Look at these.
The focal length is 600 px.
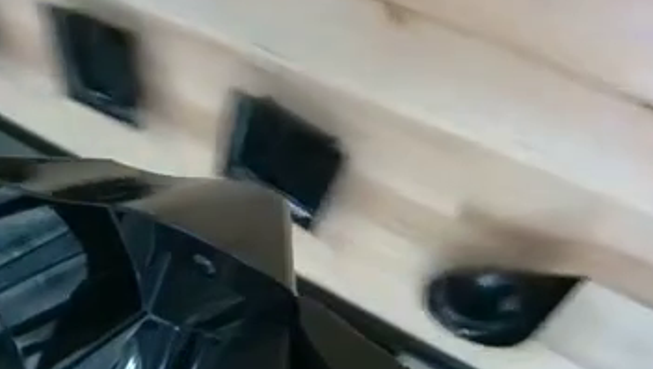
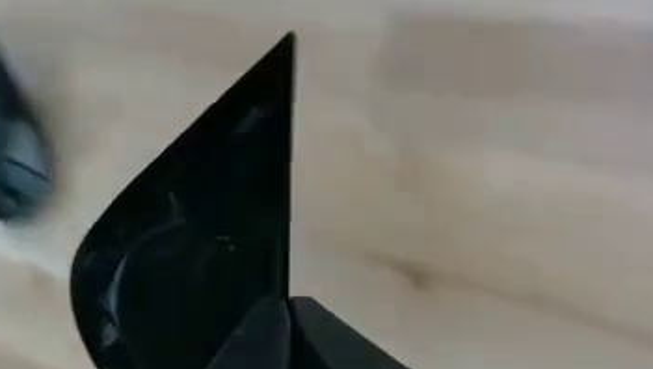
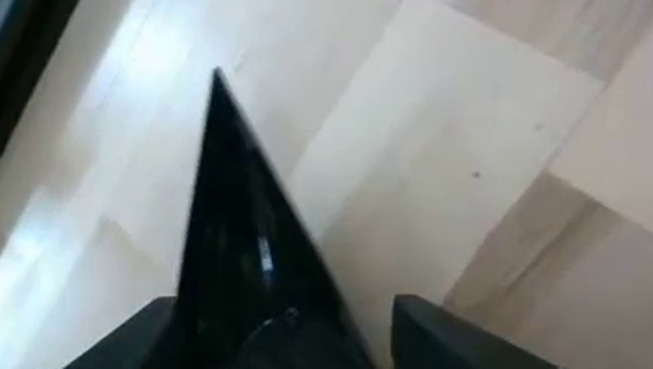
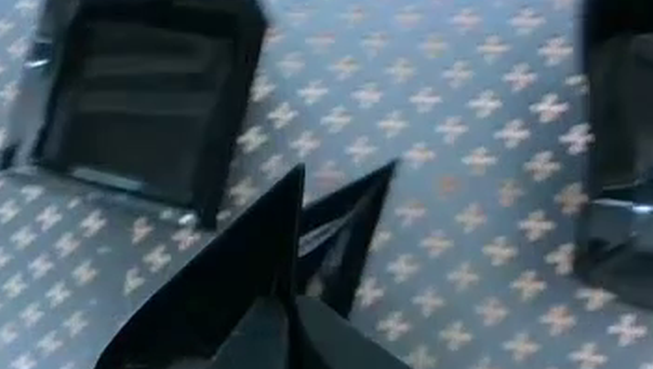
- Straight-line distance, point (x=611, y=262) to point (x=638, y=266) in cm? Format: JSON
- {"answer_cm": 0.6}
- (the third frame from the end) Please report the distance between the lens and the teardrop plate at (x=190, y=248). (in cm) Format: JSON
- {"answer_cm": 12.3}
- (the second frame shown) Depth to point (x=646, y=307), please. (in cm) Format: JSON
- {"answer_cm": 19.6}
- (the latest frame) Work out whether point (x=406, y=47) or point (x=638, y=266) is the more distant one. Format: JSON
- {"answer": "point (x=406, y=47)"}
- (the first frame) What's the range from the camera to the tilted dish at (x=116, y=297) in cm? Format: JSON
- {"answer_cm": 13.4}
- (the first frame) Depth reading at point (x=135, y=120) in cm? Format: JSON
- {"answer_cm": 34.2}
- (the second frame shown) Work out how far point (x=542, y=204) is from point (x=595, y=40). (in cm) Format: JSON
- {"answer_cm": 5.3}
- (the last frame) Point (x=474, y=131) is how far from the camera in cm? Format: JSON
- {"answer_cm": 17.5}
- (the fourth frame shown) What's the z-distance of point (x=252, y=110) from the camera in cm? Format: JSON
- {"answer_cm": 18.4}
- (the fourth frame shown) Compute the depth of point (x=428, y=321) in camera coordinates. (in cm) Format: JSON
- {"answer_cm": 16.7}
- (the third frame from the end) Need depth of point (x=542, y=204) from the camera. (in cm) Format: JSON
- {"answer_cm": 20.6}
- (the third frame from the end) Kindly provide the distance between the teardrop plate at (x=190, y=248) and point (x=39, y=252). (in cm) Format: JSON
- {"answer_cm": 18.6}
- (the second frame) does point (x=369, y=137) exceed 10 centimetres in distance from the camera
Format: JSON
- {"answer": true}
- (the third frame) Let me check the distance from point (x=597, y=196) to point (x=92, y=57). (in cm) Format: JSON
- {"answer_cm": 13.3}
